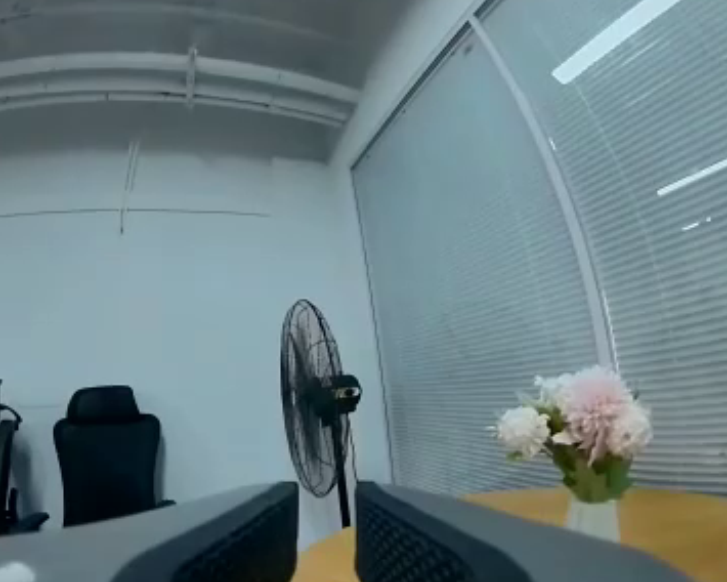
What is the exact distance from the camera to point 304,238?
203.8cm

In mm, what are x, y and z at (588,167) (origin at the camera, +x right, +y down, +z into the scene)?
(660, -371, 805)

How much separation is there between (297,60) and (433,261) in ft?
7.019

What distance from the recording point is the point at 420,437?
1374 millimetres

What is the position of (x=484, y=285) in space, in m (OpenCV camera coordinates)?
(0.449, -0.024, 1.140)

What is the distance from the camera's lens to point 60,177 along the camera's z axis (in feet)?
4.606

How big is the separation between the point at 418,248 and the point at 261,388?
110.7 centimetres

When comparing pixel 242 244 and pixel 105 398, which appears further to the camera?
pixel 242 244

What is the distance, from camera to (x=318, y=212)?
216.6 centimetres

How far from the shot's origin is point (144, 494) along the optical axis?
40.67 inches

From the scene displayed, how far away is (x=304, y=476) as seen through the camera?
1224mm

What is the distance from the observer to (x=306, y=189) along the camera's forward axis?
219.5 centimetres

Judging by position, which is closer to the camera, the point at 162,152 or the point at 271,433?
the point at 271,433

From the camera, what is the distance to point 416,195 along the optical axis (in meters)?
1.490

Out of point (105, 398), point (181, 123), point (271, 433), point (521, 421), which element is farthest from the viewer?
point (181, 123)

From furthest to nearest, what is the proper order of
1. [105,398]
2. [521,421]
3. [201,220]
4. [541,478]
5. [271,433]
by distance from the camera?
[201,220], [271,433], [105,398], [541,478], [521,421]

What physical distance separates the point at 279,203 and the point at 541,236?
1643mm

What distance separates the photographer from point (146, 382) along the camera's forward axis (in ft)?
4.354

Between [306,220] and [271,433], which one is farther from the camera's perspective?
[306,220]

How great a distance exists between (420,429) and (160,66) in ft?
7.699

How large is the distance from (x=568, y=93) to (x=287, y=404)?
5.583 ft

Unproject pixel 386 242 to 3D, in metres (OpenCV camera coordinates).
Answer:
(0.124, -0.262, 1.700)

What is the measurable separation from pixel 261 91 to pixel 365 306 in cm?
149.6
